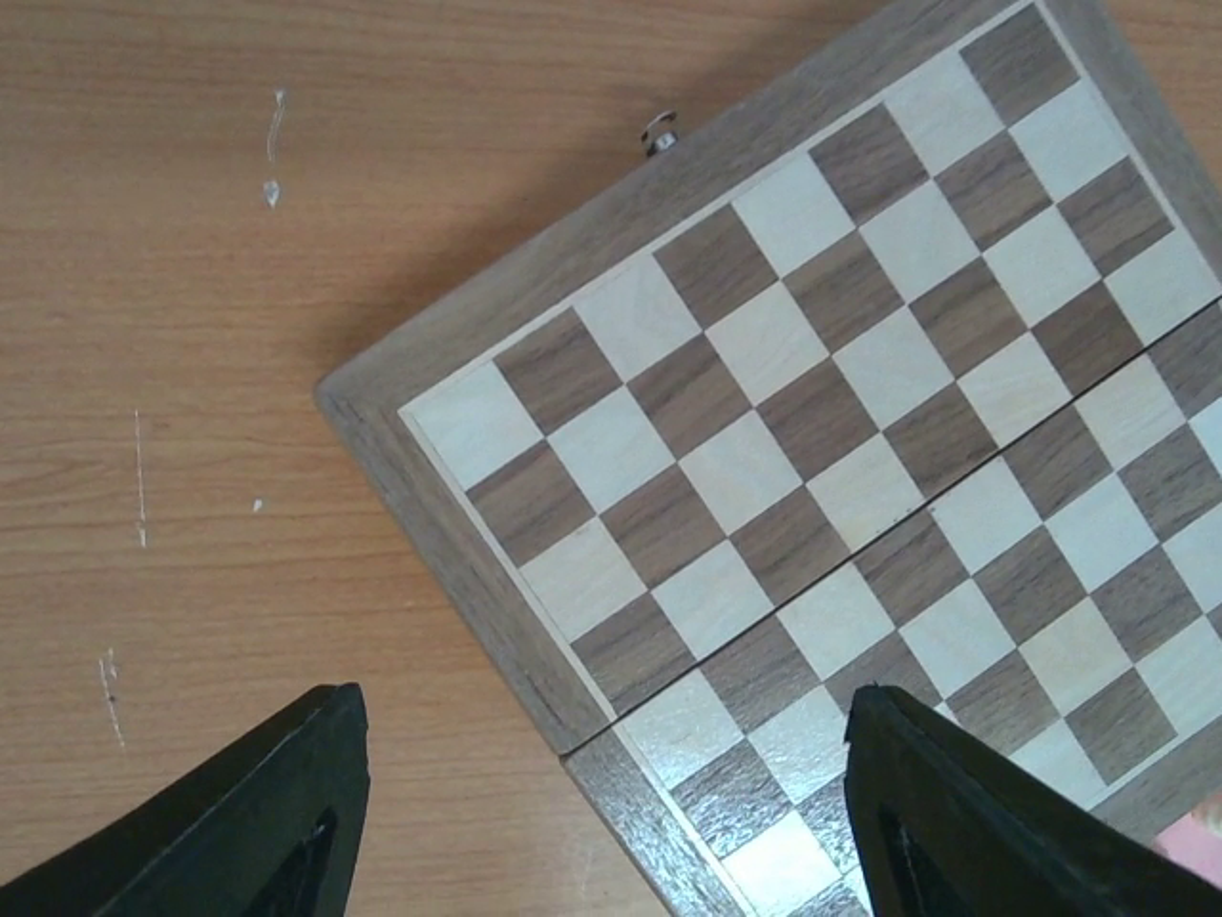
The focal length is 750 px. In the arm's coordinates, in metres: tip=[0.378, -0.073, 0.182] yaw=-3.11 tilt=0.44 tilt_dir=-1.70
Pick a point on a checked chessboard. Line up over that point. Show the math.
Checked chessboard: pixel (867, 419)
Spot straight below the gripper: (575, 570)
Offset right in the image ≈ 0.096 m
Offset up in the image ≈ 0.049 m
Image right, in the arm's axes = (cos(yaw), sin(yaw)) = (cos(-3.11), sin(-3.11)) = (-1.000, -0.032)
Image up, in the arm's axes = (-sin(yaw), cos(yaw)) = (0.032, -1.000)
Move = offset right * image right + offset up * image up = 0.096 * (-1.000, -0.032) + 0.049 * (0.032, -1.000) = (-0.094, -0.052) m
Target = tip + move = (0.378, -0.073) + (-0.094, -0.052) = (0.284, -0.125) m
Distance to move = sqrt((-0.094)^2 + (-0.052)^2) = 0.107 m
Lined up to begin with (within 0.02 m)? 0.107 >= 0.02, so no
